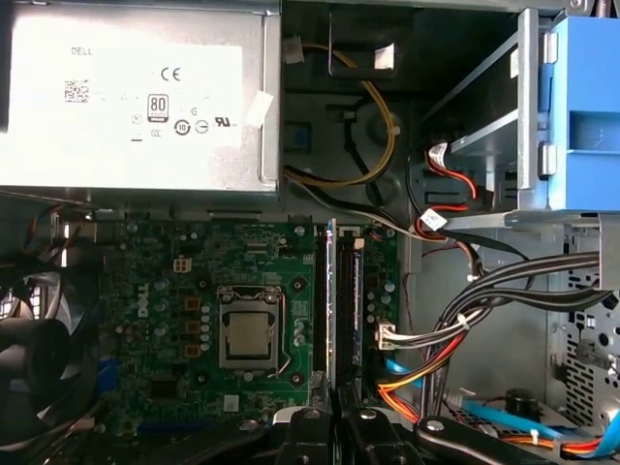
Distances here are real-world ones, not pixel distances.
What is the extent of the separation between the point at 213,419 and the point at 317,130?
249 mm

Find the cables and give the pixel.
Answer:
[454, 329]

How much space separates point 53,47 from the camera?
0.160 meters

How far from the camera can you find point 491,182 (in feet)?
1.055

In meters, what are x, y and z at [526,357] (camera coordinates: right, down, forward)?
(0.194, 0.107, 0.338)

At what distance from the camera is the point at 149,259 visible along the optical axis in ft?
0.992

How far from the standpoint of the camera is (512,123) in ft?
0.609

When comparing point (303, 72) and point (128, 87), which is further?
point (303, 72)

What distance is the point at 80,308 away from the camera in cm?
23.9

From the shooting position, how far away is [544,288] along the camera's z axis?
0.335 metres

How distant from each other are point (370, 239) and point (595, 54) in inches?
7.26

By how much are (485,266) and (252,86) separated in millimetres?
199

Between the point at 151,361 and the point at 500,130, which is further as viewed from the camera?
the point at 151,361

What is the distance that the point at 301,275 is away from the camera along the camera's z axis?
0.308 metres

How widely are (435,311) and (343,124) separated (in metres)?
0.177

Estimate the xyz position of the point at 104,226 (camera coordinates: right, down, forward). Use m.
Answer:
(-0.155, -0.009, 0.289)

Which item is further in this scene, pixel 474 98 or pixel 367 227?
pixel 367 227

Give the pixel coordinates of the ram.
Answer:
(330,299)

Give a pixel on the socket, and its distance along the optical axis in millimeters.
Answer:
(249,329), 300 millimeters

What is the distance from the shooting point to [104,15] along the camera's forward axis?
0.161m
